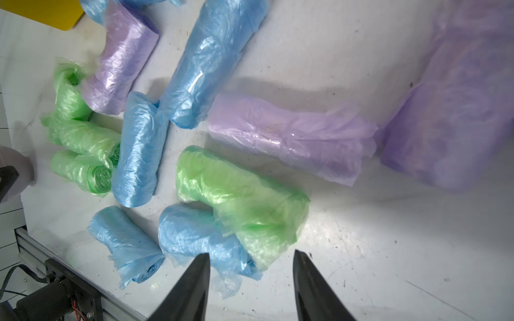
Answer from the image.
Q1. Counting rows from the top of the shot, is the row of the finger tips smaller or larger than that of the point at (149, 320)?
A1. smaller

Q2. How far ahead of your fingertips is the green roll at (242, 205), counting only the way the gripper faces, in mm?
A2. about 33 mm

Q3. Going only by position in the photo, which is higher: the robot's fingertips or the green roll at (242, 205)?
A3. the green roll at (242, 205)

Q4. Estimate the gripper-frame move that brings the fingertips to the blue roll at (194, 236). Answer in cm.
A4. left by 4.8 cm, down by 3.2 cm, forward by 4.5 cm

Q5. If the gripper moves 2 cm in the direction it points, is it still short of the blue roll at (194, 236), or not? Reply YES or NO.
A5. YES

